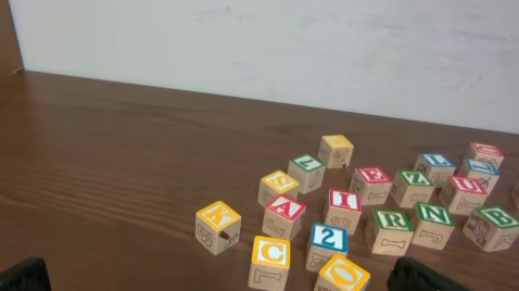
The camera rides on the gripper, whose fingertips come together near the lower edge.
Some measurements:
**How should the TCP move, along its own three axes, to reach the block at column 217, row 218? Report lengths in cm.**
In gripper coordinates, the offset from the fingertips to the block at column 217, row 218 is 0.1cm right, 11.5cm down and 18.2cm forward.

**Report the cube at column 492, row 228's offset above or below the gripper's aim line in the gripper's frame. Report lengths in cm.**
The TCP, moving up or down in gripper coordinates to center on the cube at column 492, row 228, needs to go 13.2cm down.

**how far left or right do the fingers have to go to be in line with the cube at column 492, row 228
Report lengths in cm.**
25.5cm right to line up with the cube at column 492, row 228.

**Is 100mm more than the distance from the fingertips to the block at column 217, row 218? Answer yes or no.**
No.

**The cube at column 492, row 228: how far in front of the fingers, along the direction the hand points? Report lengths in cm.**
Something like 18.9cm.

